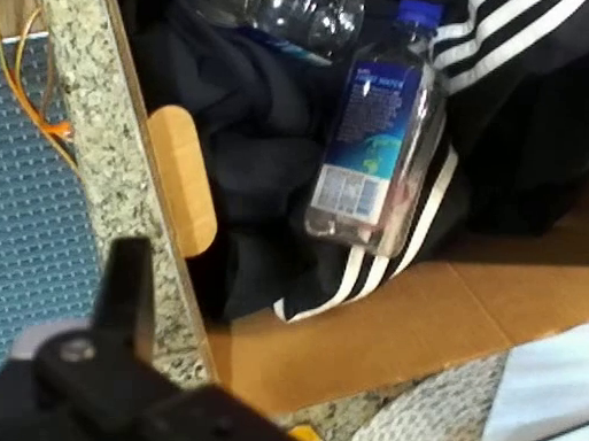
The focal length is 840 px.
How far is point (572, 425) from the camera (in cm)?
83.0
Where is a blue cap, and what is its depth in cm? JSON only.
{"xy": [420, 13], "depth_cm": 54.5}
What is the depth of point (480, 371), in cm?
77.3
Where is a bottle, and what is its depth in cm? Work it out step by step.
Position in the image: (389, 114)
Endpoints: (351, 244), (425, 3)
Span in the image = √((425 − 351)² + (244 − 3)²) = 252 px
Real span ≈ 16.3 cm
Distance from the camera = focal length × real span / span in the image = 840 × 16.3 / 252 = 54.3 cm
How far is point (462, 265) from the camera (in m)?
0.622
